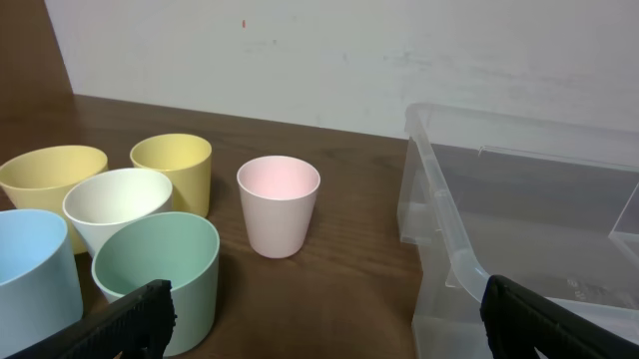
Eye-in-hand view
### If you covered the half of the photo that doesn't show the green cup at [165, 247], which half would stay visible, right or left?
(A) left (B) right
A

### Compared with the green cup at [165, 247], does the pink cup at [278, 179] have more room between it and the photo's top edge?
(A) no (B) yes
A

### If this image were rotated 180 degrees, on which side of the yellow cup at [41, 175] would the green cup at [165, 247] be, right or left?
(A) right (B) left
B

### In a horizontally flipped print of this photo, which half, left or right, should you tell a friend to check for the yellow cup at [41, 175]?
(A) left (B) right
B

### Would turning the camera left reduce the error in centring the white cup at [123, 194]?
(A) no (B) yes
B

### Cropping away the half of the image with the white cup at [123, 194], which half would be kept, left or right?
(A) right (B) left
A

